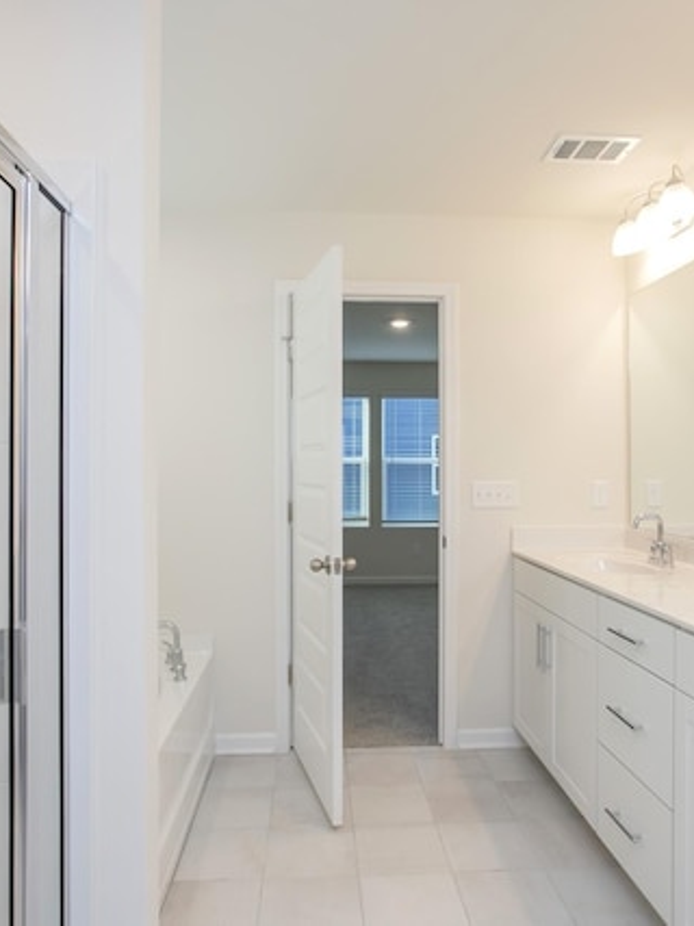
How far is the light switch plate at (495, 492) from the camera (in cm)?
266.4
